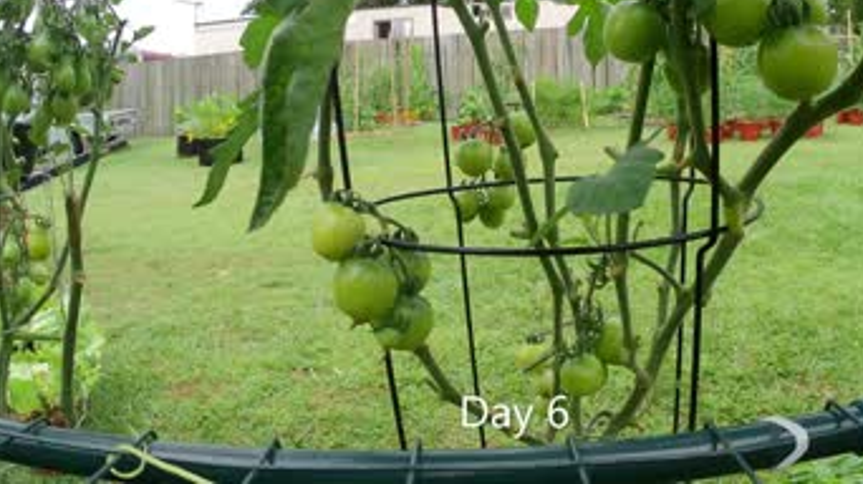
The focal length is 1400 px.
(1) camera to the green tomato @ (798, 61) distance pls
A rough figure will do. Answer in a sentence.
Solution: The depth is 40 inches.
(2) the green tomato @ (798, 61), width
A rough figure will do. Answer in a sentence.
Solution: That'd be about 2 inches.
(3) From the camera's point of view, is the tomato leaf @ (304, 66) or the metal wire tomato cage @ (551, 253) farther away? Answer in a sentence.
Solution: The metal wire tomato cage is the farther one.
(4) How far into the scene is the cluster of green tomato @ (730, 6), counting from the camera? A rough figure will do. Tell me briefly.
Solution: Estimated at 40 inches.
(5) distance from the metal wire tomato cage @ (551, 253) to the cluster of green tomato @ (730, 6)? A rough figure will do. Tell me briefly.
Solution: Around 11 inches.
